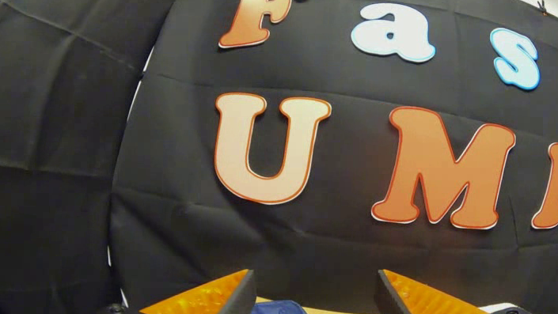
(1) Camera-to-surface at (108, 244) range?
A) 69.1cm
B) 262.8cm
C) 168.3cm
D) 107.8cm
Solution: A) 69.1cm
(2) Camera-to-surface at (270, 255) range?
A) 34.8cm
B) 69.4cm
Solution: B) 69.4cm
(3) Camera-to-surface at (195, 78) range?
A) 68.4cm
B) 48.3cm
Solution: A) 68.4cm
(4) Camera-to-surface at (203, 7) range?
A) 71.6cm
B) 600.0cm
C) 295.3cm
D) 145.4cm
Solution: A) 71.6cm
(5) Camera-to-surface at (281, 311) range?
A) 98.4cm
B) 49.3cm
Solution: B) 49.3cm
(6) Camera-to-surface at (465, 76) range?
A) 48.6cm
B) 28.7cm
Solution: A) 48.6cm
